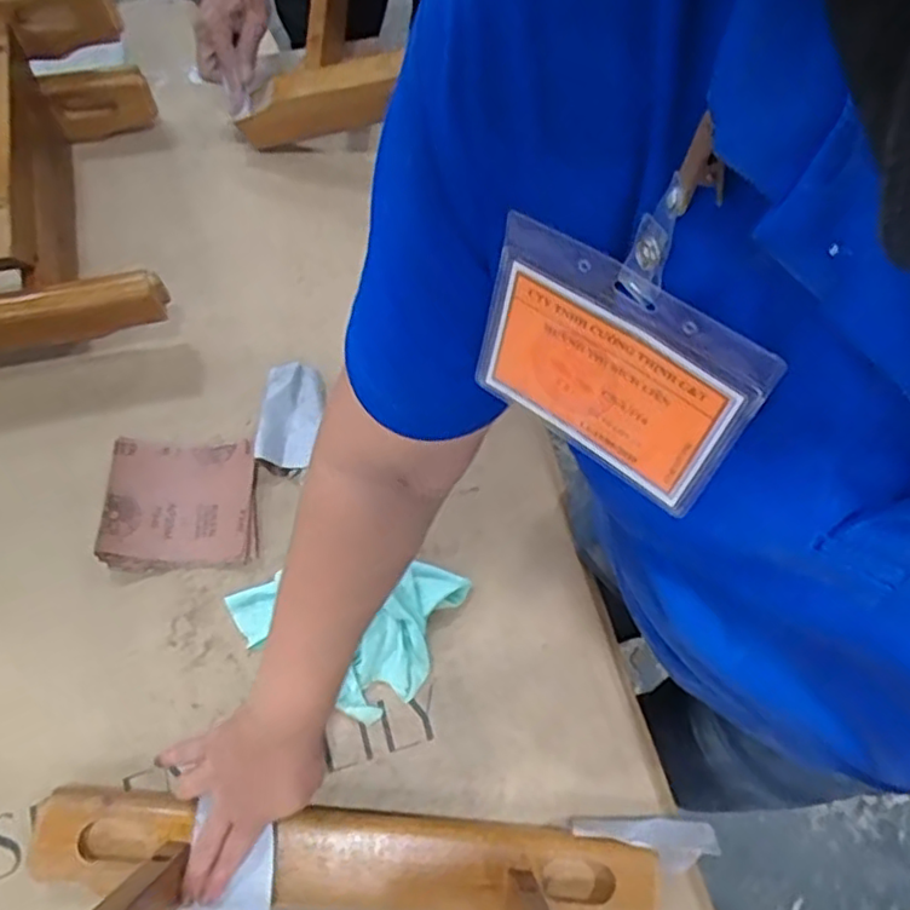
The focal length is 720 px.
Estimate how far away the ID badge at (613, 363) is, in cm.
25.6
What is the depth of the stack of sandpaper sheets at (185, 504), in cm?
67.3
